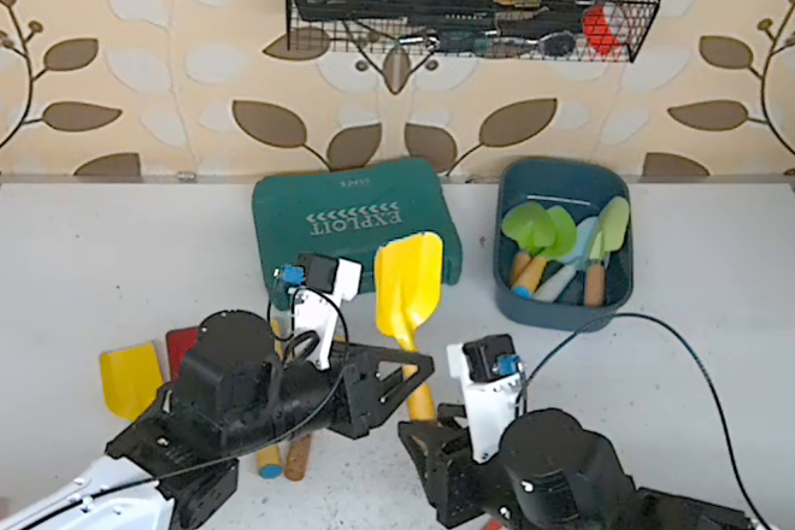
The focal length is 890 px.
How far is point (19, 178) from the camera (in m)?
1.262
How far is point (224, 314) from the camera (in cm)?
64.7
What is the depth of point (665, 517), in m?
0.584
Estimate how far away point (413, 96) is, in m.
1.164
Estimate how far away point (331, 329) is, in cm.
70.5
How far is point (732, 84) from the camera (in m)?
1.137
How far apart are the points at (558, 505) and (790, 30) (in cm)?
78.3
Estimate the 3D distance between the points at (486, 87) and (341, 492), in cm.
54.5
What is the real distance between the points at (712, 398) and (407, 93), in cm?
63.5
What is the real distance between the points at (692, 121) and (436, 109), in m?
0.343
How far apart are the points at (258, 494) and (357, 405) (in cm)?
30.4
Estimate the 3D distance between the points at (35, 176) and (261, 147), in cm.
32.9
